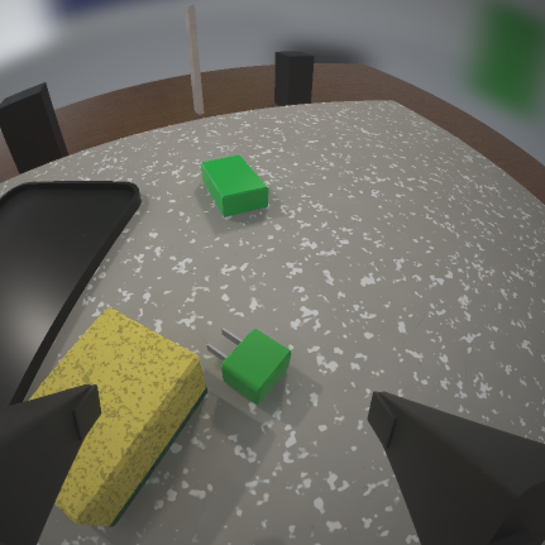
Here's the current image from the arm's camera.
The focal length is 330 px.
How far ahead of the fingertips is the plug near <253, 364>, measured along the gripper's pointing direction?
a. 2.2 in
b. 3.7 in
a. 2.2 in
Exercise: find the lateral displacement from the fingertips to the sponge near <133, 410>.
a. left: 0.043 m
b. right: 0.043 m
a. left: 0.043 m
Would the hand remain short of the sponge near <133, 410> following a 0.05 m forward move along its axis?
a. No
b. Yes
a. No
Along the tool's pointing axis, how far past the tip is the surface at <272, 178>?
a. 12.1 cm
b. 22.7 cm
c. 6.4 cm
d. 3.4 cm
b. 22.7 cm
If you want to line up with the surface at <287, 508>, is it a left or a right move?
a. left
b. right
b. right
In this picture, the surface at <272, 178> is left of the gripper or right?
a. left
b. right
b. right
